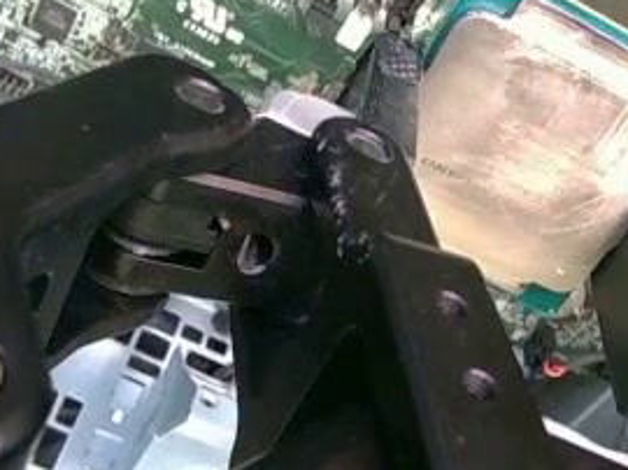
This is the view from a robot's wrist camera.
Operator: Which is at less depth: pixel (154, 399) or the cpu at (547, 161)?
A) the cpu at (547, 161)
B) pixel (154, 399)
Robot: A
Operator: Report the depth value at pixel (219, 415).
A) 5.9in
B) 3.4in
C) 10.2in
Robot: C
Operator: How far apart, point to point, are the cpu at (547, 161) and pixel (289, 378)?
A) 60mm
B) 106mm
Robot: A
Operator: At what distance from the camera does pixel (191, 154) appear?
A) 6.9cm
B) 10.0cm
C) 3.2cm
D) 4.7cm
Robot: B
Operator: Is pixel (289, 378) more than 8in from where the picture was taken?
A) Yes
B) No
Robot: B
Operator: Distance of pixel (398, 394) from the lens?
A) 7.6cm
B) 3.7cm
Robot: A
